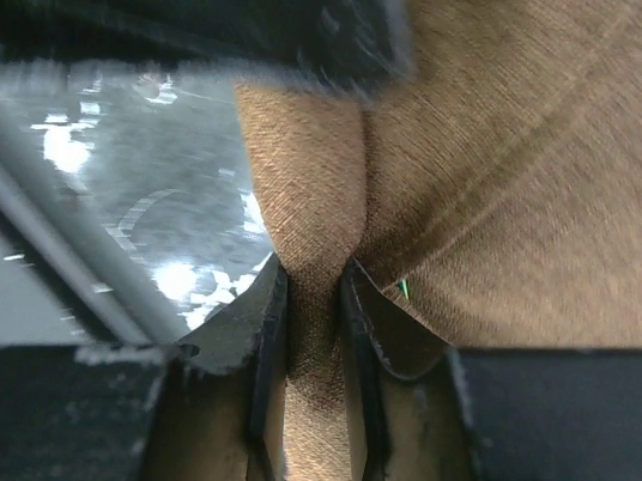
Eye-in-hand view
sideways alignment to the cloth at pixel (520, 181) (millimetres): right by 56
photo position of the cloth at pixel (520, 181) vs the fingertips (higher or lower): higher
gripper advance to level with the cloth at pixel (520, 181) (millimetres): 5
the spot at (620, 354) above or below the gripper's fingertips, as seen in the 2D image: below
